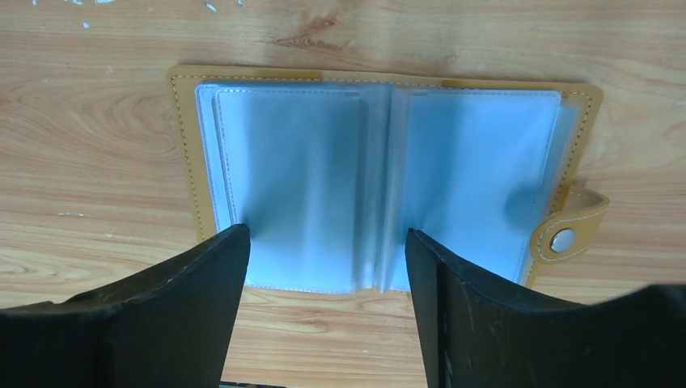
Input: Can you tell me whether the spot at (666,70) or the spot at (71,371) is closer to the camera?
Output: Looks like the spot at (71,371).
Input: Estimate the camera's range to the spot at (132,255).
Output: 17.6 cm from the camera.
Input: Tell me the distance from the viewpoint to the spot at (119,363).
Output: 6.3 cm, roughly.
Input: Can you estimate how far the spot at (163,181) is from the spot at (119,363)?
Output: Best guess: 10.6 cm.
Input: Looking at this photo, what's the depth of the spot at (205,197)?
Output: It's roughly 15.6 cm from the lens.
